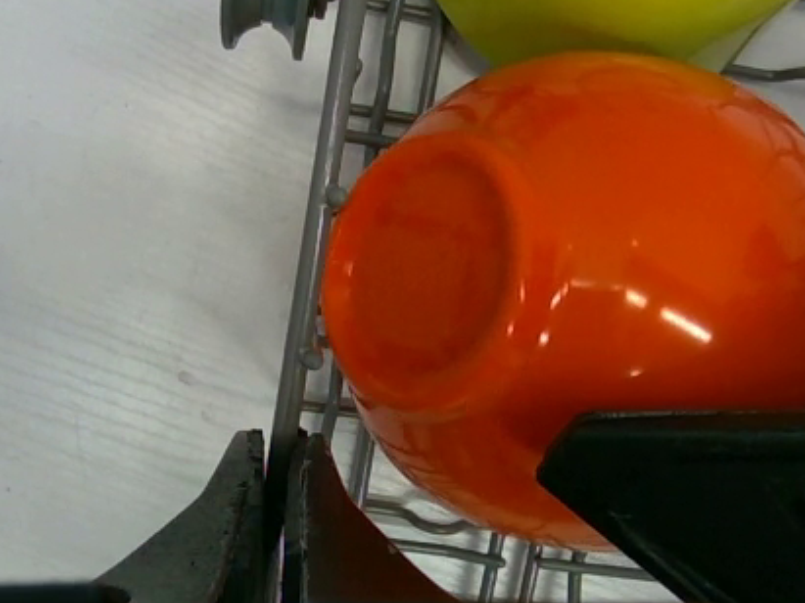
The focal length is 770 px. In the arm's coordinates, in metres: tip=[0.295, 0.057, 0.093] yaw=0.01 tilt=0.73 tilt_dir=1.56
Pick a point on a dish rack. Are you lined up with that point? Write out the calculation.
Dish rack: pixel (384, 6)
Where the gripper would land if lowered straight down: (285, 412)
Offset right in the picture ≈ 0.026 m
Offset up in the picture ≈ 0.113 m
Picture right, in the arm's axes = (cos(yaw), sin(yaw)) = (cos(0.01), sin(0.01)) = (1.000, 0.010)
Picture up, in the arm's axes = (-sin(yaw), cos(yaw)) = (-0.010, 1.000)
Move = offset right × picture right + offset up × picture up = 0.026 × (1.000, 0.010) + 0.113 × (-0.010, 1.000) = (0.025, 0.113) m
Target = tip + move = (0.295, 0.057) + (0.025, 0.113) = (0.320, 0.170) m
Distance to move = √(0.025² + 0.113²) = 0.116 m
Lined up (within 0.02 m)? 0.116 ≥ 0.02, so no
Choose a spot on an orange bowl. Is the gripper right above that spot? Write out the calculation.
Orange bowl: pixel (604, 231)
Where the gripper would land if lowered straight down: (285, 412)
Offset right in the picture ≈ 0.050 m
Offset up in the picture ≈ 0.047 m
Picture right, in the arm's axes = (cos(yaw), sin(yaw)) = (cos(0.01), sin(0.01)) = (1.000, 0.010)
Picture up, in the arm's axes = (-sin(yaw), cos(yaw)) = (-0.010, 1.000)
Move = offset right × picture right + offset up × picture up = 0.050 × (1.000, 0.010) + 0.047 × (-0.010, 1.000) = (0.050, 0.048) m
Target = tip + move = (0.295, 0.057) + (0.050, 0.048) = (0.345, 0.105) m
Distance to move = √(0.050² + 0.048²) = 0.069 m
Lined up (within 0.02 m)? 0.069 ≥ 0.02, so no
